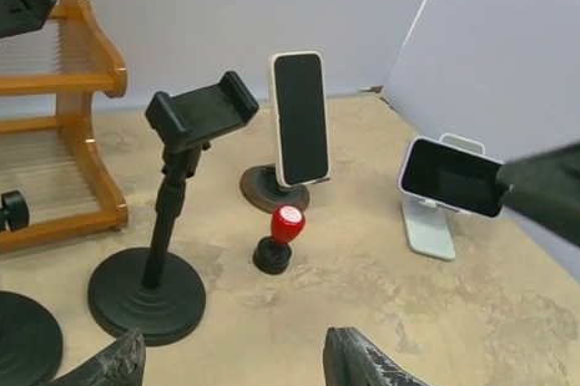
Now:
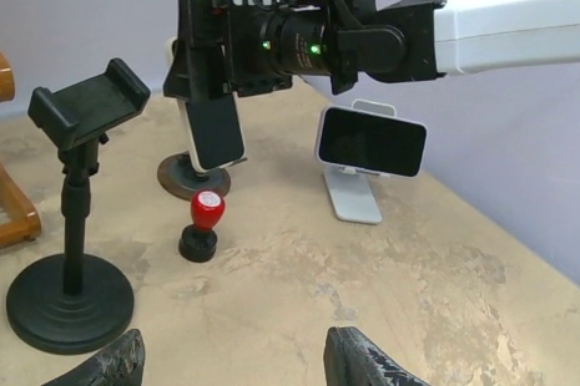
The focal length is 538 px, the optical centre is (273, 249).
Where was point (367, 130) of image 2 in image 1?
[453, 165]
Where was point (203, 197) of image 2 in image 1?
[285, 211]
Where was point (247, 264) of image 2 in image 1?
[317, 282]
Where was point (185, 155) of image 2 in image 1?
[269, 167]
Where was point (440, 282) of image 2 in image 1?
[509, 328]
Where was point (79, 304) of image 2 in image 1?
[155, 298]
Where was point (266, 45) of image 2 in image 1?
moved
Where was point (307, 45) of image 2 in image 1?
moved
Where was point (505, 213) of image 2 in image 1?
out of view
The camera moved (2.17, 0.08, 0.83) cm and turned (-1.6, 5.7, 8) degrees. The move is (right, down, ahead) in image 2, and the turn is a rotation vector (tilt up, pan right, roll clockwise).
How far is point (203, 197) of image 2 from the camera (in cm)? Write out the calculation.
In image 1: (285, 211)
Lens distortion: small
Corrected for the turn = (285, 211) rotated by (1.6, -5.7, -8) degrees = (225, 198)
Disparity in x = 225 − 203 = 22 px
Pixels from centre = 225 − 273 = -48 px
Depth = (focal length × move right − pixels from centre × move ahead) ÷ disparity = (538 × 2.17 − (-48) × 0.83) ÷ 22 = (1167.46 − (-39.84)) ÷ 22 = 1207.3 ÷ 22 = 54.9 cm
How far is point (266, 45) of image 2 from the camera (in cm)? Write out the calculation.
In image 1: it moved, so can't triangulate
Depth ≈ 48.2 cm
